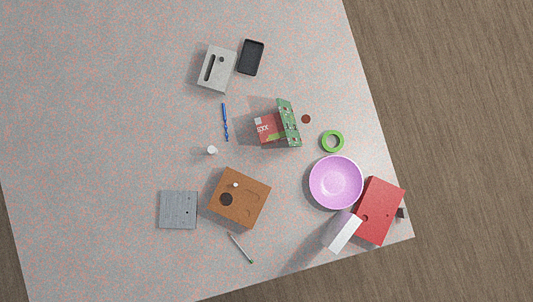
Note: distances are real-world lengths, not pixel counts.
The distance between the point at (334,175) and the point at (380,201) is 11.7 centimeters.
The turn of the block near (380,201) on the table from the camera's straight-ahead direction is 25°.
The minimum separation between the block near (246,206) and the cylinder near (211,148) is 3.9 centimeters.
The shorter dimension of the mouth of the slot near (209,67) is 1.2 centimeters.
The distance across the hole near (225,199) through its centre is 3.0 centimeters.
